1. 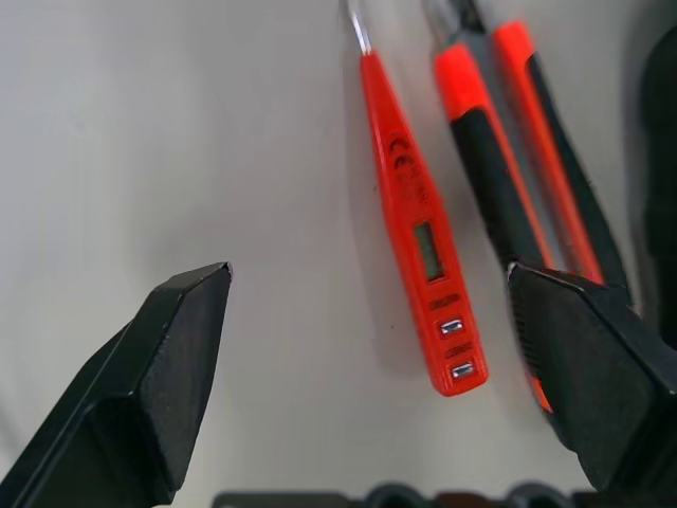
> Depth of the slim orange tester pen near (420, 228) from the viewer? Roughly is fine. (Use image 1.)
5 inches
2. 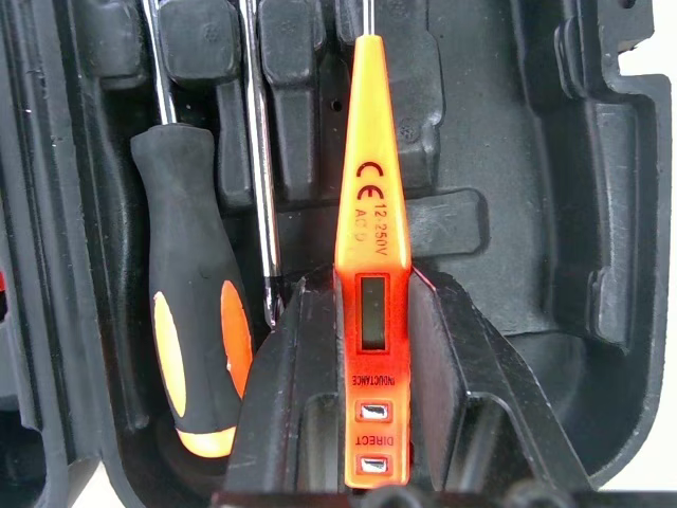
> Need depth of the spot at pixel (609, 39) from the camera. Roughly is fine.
4 inches
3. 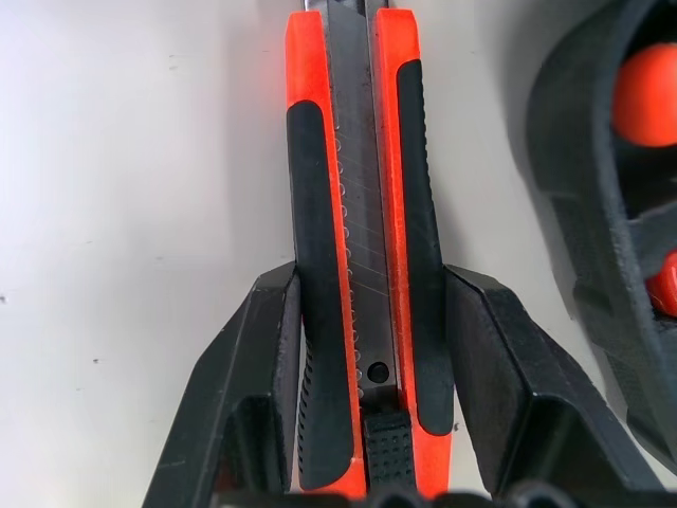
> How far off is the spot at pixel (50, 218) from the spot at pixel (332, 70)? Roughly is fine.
3 inches
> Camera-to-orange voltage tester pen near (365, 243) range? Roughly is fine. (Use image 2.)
3 inches
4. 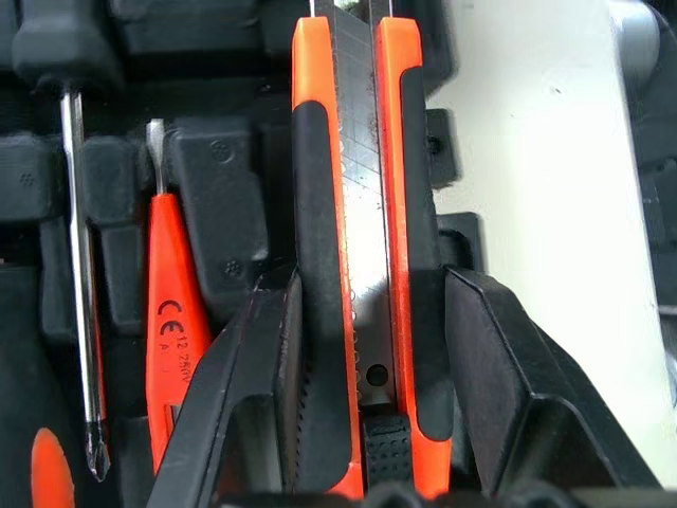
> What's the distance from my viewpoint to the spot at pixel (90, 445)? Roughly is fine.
4 inches
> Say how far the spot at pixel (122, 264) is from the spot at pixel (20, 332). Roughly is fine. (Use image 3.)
1 inch
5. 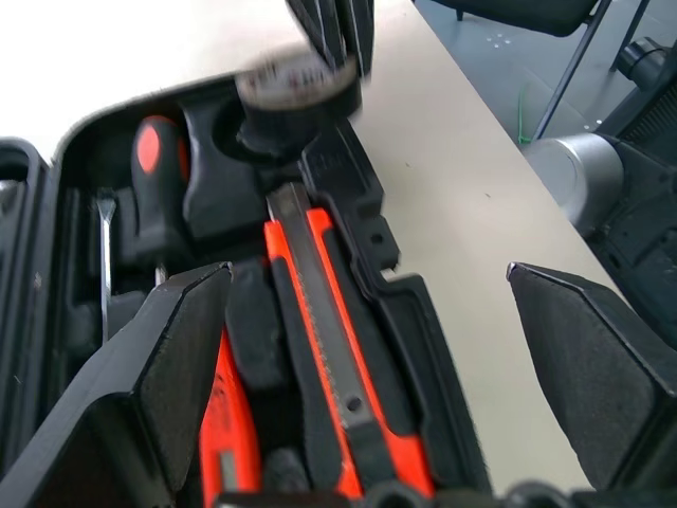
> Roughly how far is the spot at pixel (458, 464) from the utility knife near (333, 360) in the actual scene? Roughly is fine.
2 inches
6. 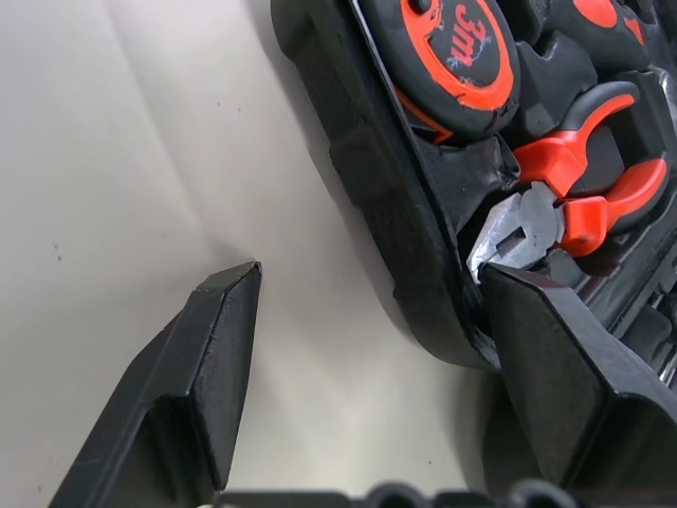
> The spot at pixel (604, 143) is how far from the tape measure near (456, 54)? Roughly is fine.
4 inches
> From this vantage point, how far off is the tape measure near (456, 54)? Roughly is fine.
4 inches
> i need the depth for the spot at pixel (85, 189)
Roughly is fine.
3 inches
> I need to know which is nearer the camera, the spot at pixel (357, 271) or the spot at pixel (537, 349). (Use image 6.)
the spot at pixel (537, 349)
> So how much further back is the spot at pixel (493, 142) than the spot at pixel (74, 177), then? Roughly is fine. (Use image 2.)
1 inch
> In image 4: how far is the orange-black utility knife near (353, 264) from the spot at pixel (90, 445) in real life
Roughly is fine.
3 inches
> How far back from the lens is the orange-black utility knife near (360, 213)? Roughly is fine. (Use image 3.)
4 inches
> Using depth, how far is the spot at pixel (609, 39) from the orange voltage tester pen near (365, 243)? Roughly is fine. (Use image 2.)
3 inches
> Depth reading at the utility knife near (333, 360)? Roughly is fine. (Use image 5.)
5 inches
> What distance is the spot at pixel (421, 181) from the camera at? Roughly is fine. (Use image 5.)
8 inches
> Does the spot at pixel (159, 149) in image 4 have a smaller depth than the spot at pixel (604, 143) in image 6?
yes
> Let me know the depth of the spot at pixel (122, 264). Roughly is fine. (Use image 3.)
4 inches
